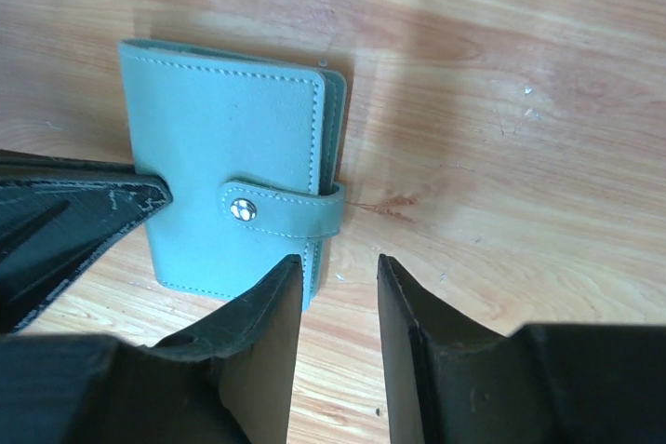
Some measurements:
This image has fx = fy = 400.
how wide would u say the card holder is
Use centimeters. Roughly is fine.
8 cm
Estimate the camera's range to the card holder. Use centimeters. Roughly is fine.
14 cm
